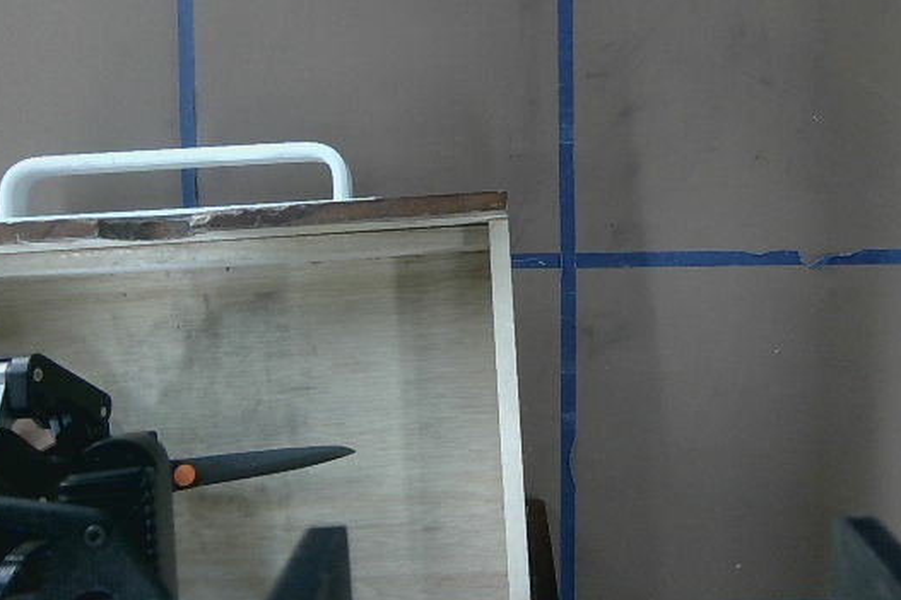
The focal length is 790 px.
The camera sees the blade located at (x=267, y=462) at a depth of 385 mm.
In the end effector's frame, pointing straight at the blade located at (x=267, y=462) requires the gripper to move down.
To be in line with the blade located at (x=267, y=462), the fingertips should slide 140 mm to the left.
